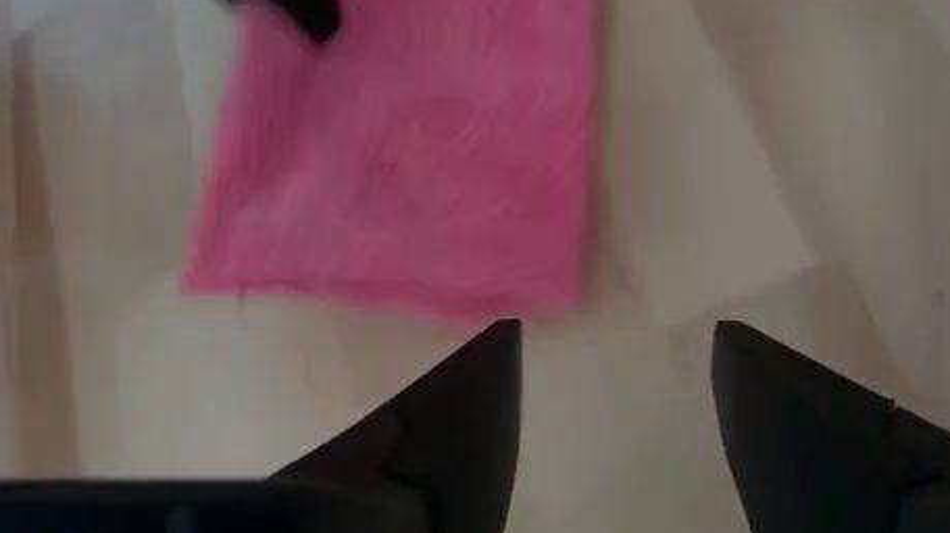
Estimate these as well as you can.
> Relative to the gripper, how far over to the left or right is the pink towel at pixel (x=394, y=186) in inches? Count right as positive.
-2.2
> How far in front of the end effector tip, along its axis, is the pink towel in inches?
2.8
